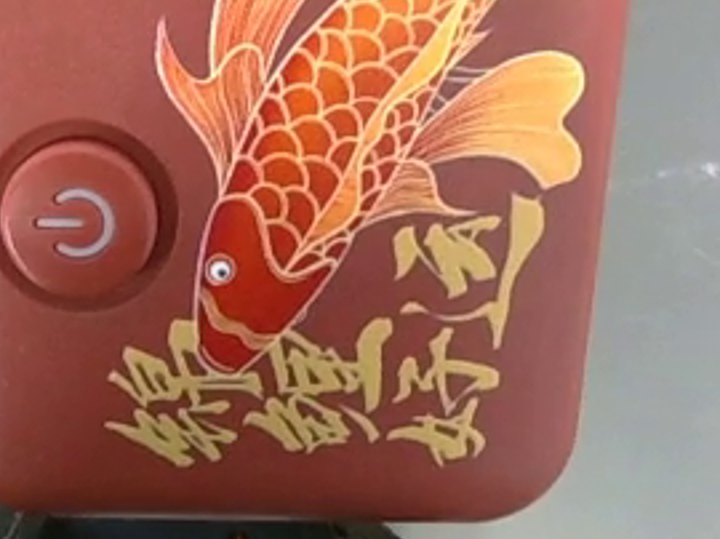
[request] Estimate depth: the red square plug at (x=265, y=180). I need it in centimeters. A rough figure will do.
[reply] 9
[request] the depth at the spot at pixel (x=457, y=430), in centimeters? A rough figure will do.
[reply] 10
[request] Can you tell how far the spot at pixel (x=382, y=92) is from the camera, in centimeters? A rough figure will do.
[reply] 9
[request] Estimate, in the real 3D scene, the distance from the spot at pixel (x=300, y=446) to the spot at pixel (x=140, y=294). I need it in centimeters. A rough figure will do.
[reply] 2
[request] The spot at pixel (x=140, y=294) is how far from the camera, in centimeters? A rough figure will do.
[reply] 9
[request] distance from camera to the spot at pixel (x=134, y=4), in centimeters? A rough figure will do.
[reply] 9
[request] How far is the spot at pixel (x=457, y=430) away from the red square plug at (x=265, y=180), in centimeters? A rough figure will do.
[reply] 3
